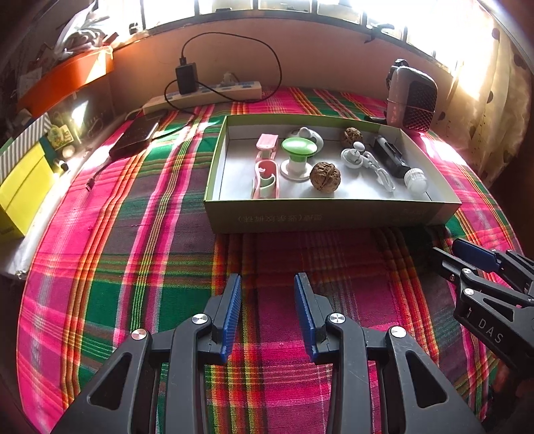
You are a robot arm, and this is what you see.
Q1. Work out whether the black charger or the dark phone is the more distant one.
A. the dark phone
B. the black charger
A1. B

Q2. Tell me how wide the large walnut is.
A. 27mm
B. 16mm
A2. A

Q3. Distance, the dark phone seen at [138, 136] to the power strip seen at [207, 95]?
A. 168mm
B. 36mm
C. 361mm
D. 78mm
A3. A

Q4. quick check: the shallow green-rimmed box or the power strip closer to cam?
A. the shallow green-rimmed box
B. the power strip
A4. A

